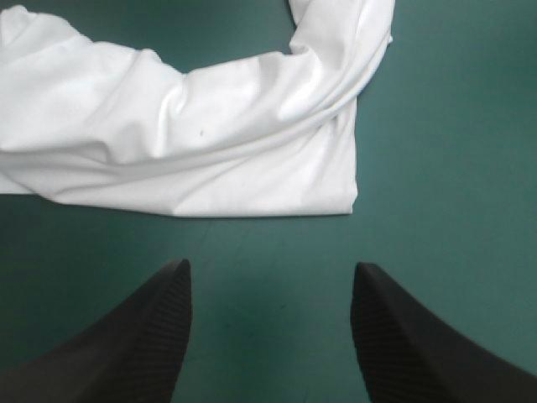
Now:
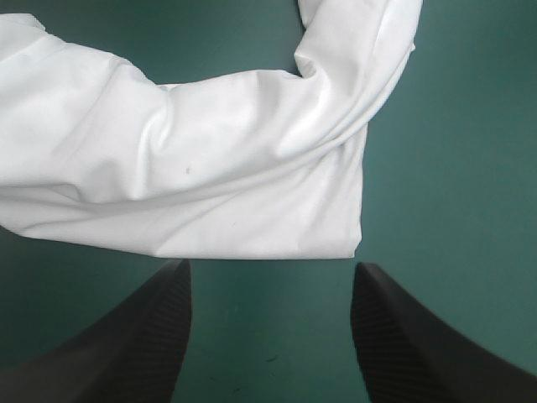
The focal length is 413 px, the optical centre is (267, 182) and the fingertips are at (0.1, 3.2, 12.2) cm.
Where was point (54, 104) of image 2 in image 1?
[86, 86]
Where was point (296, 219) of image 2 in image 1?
[298, 179]
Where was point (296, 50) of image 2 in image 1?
[290, 41]
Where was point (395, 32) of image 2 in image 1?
[374, 21]
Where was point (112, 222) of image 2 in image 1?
[134, 186]
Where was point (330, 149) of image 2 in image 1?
[325, 120]
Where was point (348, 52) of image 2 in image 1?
[334, 36]
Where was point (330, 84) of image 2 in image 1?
[321, 62]
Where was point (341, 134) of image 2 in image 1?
[334, 104]
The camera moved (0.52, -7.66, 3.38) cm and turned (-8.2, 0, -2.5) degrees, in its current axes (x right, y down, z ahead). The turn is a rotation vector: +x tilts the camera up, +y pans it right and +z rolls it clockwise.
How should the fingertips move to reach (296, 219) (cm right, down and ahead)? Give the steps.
Match in image 1: (298, 179)
Lens distortion: small
Without the rotation = (298, 179) rotated by (8.2, 0, 2.5) degrees = (300, 121)
Disparity in y = 121 - 219 = -98 px
Pixels from centre = 121 - 182 = -61 px
Depth = (focal length * move down - pixels from centre * move ahead) / disparity = (413 * (-7.66) - (-61) * 3.38) / (-98) = (-3163.58 - (-206.18)) / (-98) = -2957.4 / (-98) = 30.2 cm
Right of the camera = (x - centre x) * depth / focal length = (296 - 267) * 30.2 / 413 = 2.1 cm
Down from the camera = (y - centre y) * depth / focal length = (219 - 182) * 30.2 / 413 = 2.7 cm
Offset = (right, down, depth) - fingertips = (2.1, 2.7, 30.2) - (0.1, 3.2, 12.2) = (2.0, -0.5, 18.0) cm
Between the fingers? no
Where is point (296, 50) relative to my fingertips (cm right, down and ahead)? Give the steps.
Match in image 1: (290, 41)
Lens distortion: small
Without the rotation = (290, 41) rotated by (8.2, 0, 2.5) degrees = (299, -28)
Disparity in y = -28 - 50 = -78 px
Pixels from centre = -28 - 182 = -210 px
Depth = (focal length * move down - pixels from centre * move ahead) / disparity = (413 * (-7.66) - (-210) * 3.38) / (-78) = (-3163.58 - (-709.8)) / (-78) = -2453.78 / (-78) = 31.5 cm
Right of the camera = (x - centre x) * depth / focal length = (296 - 267) * 31.5 / 413 = 2.2 cm
Down from the camera = (y - centre y) * depth / focal length = (50 - 182) * 31.5 / 413 = -10.1 cm
Offset = (right, down, depth) - fingertips = (2.2, -10.1, 31.5) - (0.1, 3.2, 12.2) = (2.1, -13.3, 19.3) cm
Between the fingers? no
